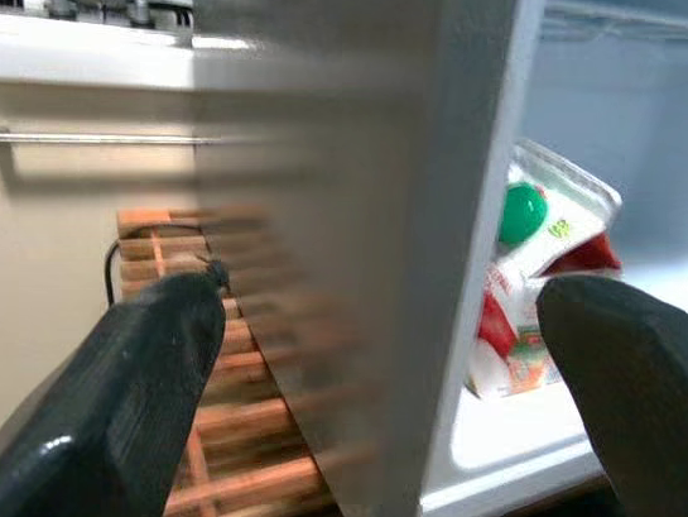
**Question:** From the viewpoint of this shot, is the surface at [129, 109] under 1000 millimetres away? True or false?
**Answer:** true

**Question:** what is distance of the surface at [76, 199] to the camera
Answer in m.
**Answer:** The surface at [76, 199] appears at a camera distance of 0.507 metres.

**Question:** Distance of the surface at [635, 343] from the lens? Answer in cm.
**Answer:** Looking through the camera, the surface at [635, 343] is about 7.3 centimetres away.

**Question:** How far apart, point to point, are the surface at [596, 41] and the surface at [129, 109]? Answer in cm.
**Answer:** Between the surface at [596, 41] and the surface at [129, 109], the distance is 42.4 centimetres.

